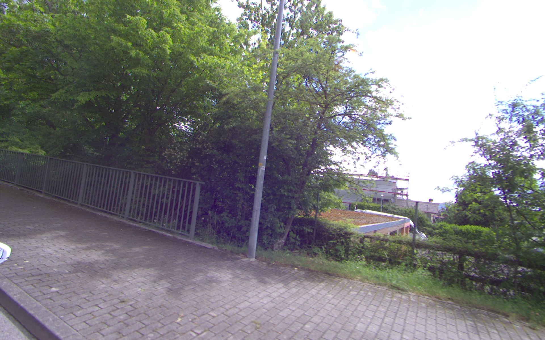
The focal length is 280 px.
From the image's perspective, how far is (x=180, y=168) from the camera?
283 inches

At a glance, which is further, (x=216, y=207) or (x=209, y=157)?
(x=216, y=207)

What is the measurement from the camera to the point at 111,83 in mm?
7373

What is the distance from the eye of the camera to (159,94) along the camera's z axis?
7314 millimetres

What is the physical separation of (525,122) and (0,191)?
13.5 meters

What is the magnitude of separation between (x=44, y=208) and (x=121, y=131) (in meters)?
2.84

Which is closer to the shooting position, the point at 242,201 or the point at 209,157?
the point at 242,201

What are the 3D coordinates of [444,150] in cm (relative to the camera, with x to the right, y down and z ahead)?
(377, -57, 616)

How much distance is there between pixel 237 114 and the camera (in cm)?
654

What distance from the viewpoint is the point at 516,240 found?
489cm

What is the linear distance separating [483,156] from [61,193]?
10115 mm

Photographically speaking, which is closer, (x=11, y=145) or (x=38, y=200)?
(x=38, y=200)

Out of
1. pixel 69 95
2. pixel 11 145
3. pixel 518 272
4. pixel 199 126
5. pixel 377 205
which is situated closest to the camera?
pixel 518 272

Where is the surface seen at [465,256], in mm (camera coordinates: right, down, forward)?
(3671, 1458, 5352)

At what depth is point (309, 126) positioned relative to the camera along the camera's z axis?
603cm

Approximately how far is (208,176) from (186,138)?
2930 mm

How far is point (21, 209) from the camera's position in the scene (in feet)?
21.3

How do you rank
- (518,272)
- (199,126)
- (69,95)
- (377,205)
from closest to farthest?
(518,272) → (69,95) → (199,126) → (377,205)

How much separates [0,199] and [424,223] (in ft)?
107

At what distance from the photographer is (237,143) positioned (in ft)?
20.1

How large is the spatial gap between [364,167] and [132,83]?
609 cm

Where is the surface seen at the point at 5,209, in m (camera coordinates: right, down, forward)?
(-6.06, 0.69, 6.33)

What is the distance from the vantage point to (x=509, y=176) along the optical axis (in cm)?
510
